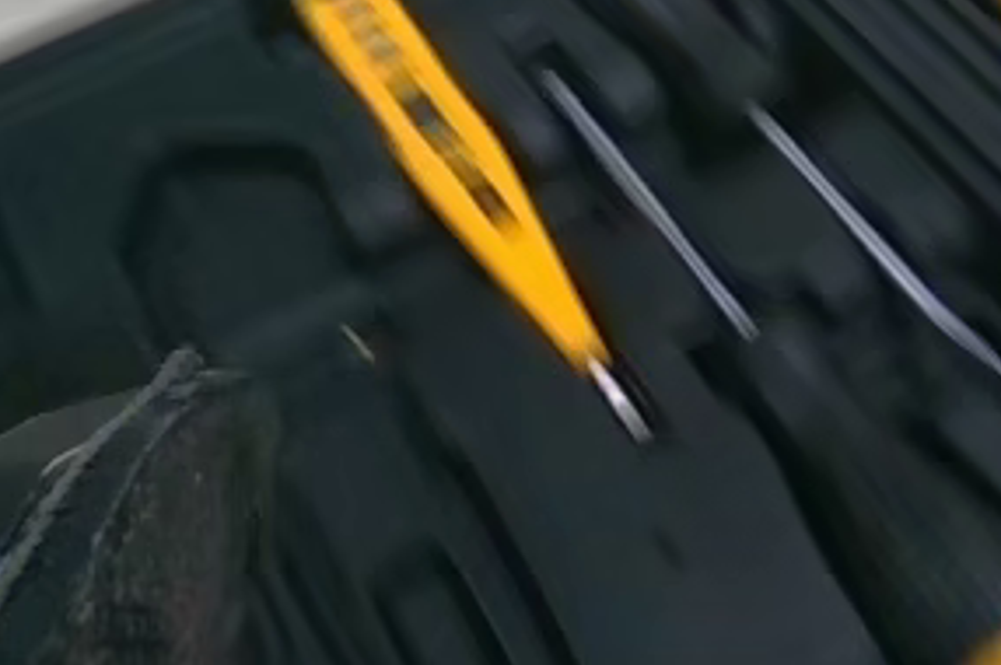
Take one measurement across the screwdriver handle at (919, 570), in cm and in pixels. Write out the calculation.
Real span ≈ 2.3 cm
Opposite edges: (861, 612), (989, 520)
Apparent span = sqrt((989 - 861)^2 + (612 - 520)^2) = 158 px
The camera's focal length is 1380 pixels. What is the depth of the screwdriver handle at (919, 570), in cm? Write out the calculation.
Distance = focal length * real span / apparent span = 1380 * 2.3 / 158 = 20.1 cm
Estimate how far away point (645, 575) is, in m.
0.205
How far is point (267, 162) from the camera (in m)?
0.262
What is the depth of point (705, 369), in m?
0.225
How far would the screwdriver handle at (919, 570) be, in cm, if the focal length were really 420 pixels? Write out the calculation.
Distance = focal length * real span / apparent span = 420 * 2.3 / 158 = 6.1 cm
